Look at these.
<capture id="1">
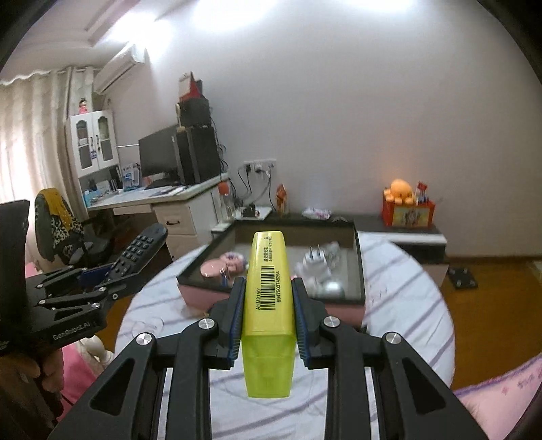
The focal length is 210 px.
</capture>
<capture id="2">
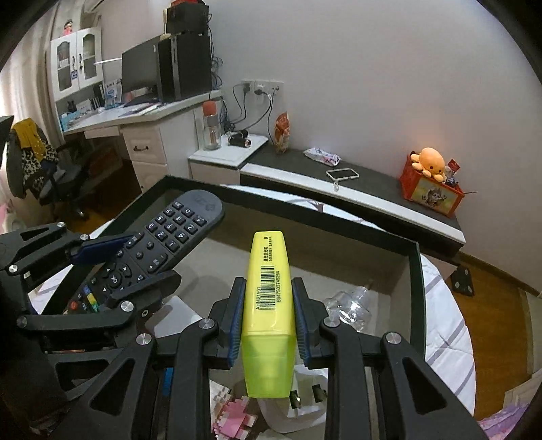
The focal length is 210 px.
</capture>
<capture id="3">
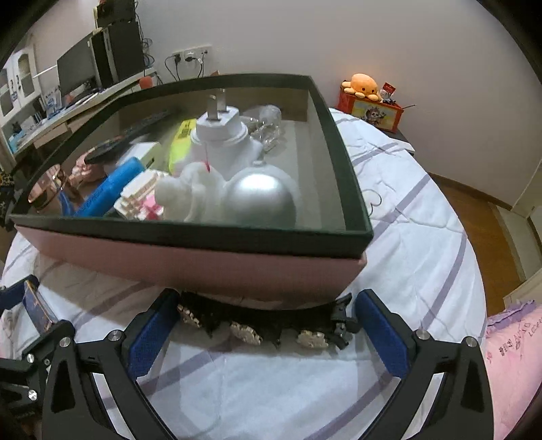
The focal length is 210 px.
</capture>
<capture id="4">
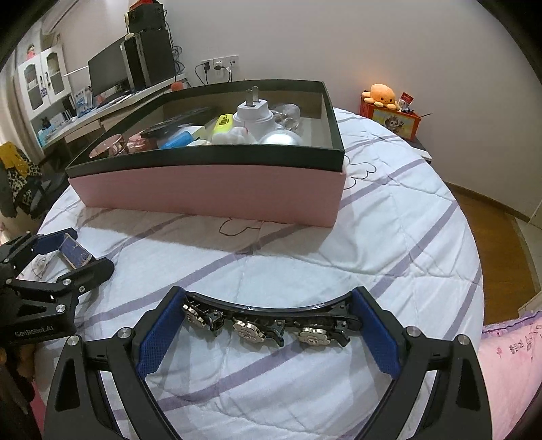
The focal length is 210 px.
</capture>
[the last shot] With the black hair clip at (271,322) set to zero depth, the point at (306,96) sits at sixteen centimetres.
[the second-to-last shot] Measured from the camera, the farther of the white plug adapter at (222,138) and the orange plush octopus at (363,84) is the orange plush octopus.
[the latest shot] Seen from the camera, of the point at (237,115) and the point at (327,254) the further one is the point at (237,115).
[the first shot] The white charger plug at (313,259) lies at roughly thirty centimetres from the camera.
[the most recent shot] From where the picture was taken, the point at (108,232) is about fifteen centimetres away.
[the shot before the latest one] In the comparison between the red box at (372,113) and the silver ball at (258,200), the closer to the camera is the silver ball.
